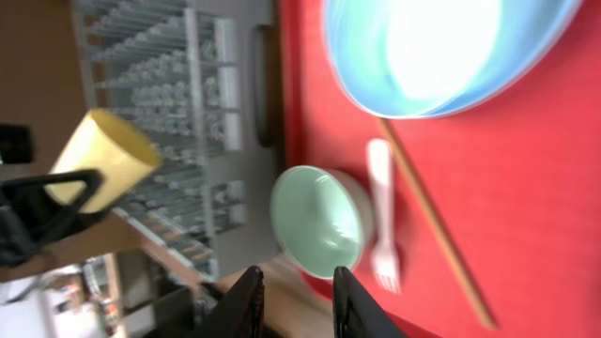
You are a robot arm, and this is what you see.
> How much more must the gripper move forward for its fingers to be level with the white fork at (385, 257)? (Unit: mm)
168 millimetres
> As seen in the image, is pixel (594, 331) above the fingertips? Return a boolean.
False
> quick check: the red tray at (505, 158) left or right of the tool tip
Right
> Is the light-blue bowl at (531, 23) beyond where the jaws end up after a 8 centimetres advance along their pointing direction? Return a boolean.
True
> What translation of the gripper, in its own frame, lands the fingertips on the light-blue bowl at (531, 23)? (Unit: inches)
5.8 inches to the right; 3.0 inches up; 5.5 inches forward
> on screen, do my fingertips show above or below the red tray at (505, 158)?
Below
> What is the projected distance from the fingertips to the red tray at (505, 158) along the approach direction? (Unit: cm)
13.6 centimetres
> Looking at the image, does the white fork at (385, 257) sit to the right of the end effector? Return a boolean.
True
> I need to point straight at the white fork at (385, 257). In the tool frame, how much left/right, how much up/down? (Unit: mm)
86 millimetres to the right; 135 millimetres down
